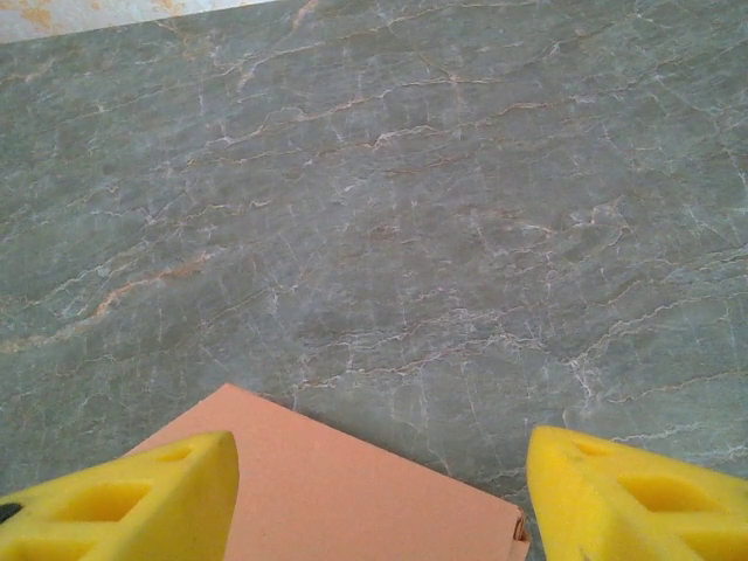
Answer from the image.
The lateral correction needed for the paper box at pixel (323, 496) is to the left.
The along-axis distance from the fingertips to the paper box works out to 58 mm.
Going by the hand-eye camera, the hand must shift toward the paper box down.
